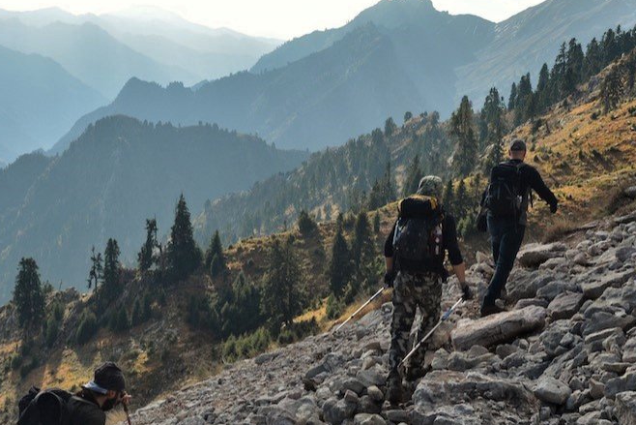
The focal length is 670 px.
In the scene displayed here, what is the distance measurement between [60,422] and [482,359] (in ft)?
20.1

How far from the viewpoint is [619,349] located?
867cm

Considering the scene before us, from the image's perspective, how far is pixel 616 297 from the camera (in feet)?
33.8

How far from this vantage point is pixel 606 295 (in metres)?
10.6

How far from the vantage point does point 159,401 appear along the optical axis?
945 inches

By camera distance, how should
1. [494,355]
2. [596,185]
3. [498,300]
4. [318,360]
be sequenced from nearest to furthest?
[494,355] < [498,300] < [318,360] < [596,185]

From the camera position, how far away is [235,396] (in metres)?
17.0

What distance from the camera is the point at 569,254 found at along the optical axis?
14238 mm

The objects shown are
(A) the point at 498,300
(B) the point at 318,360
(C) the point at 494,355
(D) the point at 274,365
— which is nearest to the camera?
(C) the point at 494,355

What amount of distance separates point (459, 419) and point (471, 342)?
11.0ft

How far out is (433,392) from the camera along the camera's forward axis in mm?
8789

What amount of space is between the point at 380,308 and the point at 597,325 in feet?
30.1

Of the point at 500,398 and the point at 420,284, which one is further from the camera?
the point at 420,284

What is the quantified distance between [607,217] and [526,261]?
3801 mm

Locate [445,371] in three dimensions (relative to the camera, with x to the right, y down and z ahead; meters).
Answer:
(1.94, 2.42, 9.95)

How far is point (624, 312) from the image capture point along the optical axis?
965 cm

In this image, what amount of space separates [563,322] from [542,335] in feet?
1.40

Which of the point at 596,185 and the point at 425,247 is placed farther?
the point at 596,185

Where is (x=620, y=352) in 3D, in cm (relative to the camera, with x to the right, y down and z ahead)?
(398, 185, 855)

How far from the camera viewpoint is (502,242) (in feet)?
41.7

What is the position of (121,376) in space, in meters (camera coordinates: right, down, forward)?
(-2.47, 2.07, 8.41)

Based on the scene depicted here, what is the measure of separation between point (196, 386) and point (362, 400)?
1377 centimetres
